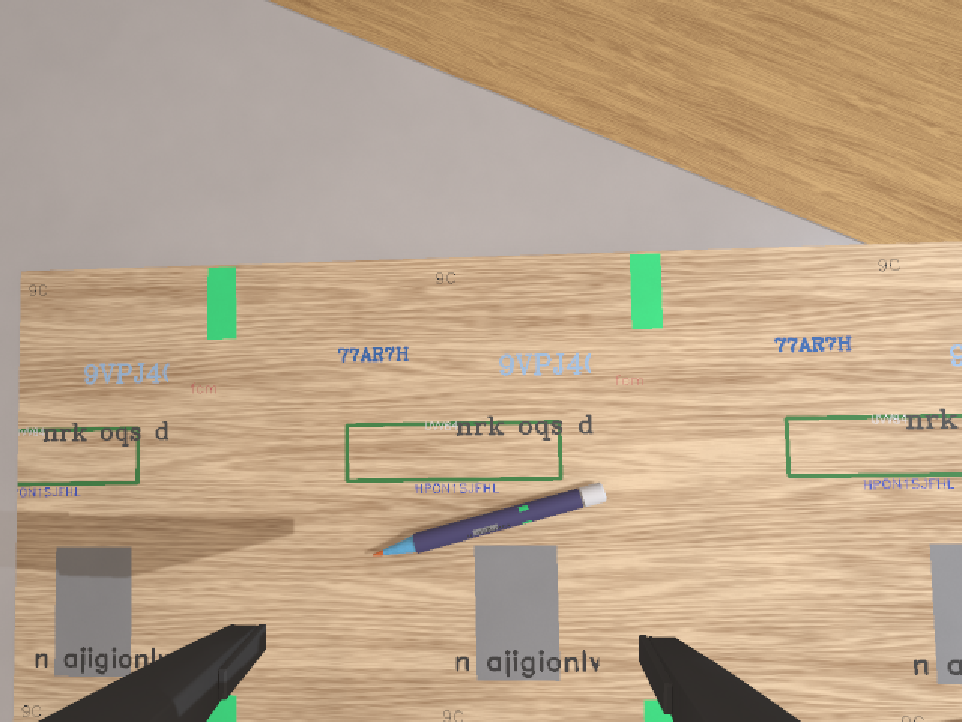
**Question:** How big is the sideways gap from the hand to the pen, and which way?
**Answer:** right 14 mm

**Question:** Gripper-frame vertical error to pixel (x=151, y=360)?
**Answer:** up 70 mm

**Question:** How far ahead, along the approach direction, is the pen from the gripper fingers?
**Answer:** 123 mm

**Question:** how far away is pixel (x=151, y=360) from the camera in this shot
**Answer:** 275 mm

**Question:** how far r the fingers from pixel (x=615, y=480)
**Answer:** 151 mm

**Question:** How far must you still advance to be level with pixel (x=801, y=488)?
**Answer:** 130 mm

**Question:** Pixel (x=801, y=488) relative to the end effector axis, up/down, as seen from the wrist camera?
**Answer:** up 7 mm

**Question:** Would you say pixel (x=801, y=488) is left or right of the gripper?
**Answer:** right

